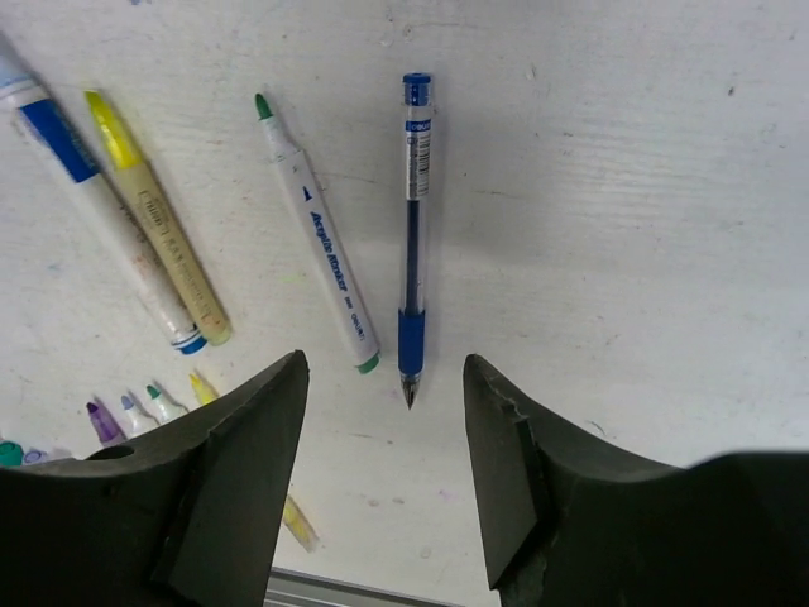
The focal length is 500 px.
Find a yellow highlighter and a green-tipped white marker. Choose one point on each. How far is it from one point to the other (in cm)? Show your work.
Yellow highlighter: at (157, 215), depth ≈ 18.5 cm
Green-tipped white marker: at (316, 234), depth ≈ 17.5 cm
Difference across the image ≈ 6.3 cm
Depth difference = 18.5 - 17.5 = 1.0 cm
Distance = √(difference across the image² + depth difference²) = √(6.3² + 1.0²) = 6.4 cm
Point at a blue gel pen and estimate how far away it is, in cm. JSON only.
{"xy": [411, 240], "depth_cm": 17.7}
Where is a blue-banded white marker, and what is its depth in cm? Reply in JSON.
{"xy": [95, 209], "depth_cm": 18.5}
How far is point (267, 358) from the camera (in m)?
0.230
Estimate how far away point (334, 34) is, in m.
0.146
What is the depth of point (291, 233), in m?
0.188
